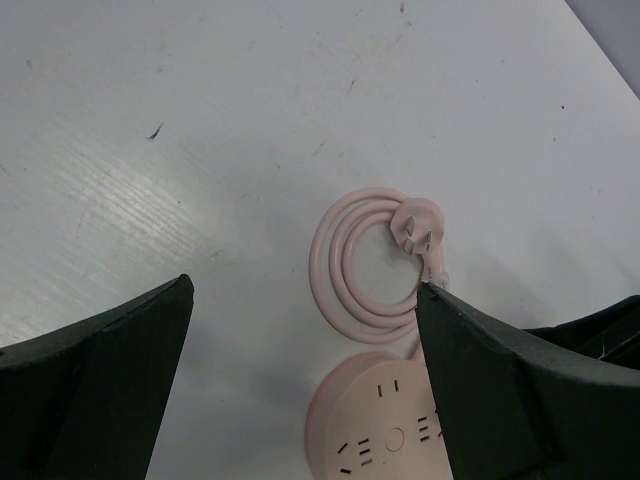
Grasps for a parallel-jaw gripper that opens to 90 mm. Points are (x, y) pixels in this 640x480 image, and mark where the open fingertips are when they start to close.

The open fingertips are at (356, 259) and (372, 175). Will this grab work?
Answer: No

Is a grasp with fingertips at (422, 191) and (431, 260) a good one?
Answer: No

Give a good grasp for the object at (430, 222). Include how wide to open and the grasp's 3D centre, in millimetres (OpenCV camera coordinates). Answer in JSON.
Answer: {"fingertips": [[396, 269], [407, 188]], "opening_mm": 61, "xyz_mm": [61, -11, 285]}

